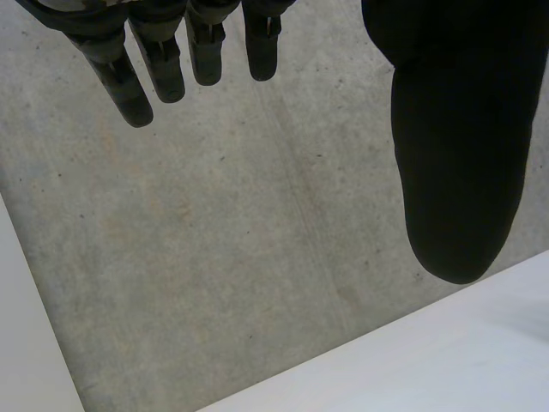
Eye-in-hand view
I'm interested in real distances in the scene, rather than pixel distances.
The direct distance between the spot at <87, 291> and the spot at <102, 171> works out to 0.25m.
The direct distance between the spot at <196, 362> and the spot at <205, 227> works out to 0.29m.
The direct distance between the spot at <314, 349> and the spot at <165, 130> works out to 0.58m.
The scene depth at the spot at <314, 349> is 0.76m.
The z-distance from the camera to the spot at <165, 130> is 0.71m.
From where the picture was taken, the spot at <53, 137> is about 0.68m away.
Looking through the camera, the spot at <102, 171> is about 0.69m away.
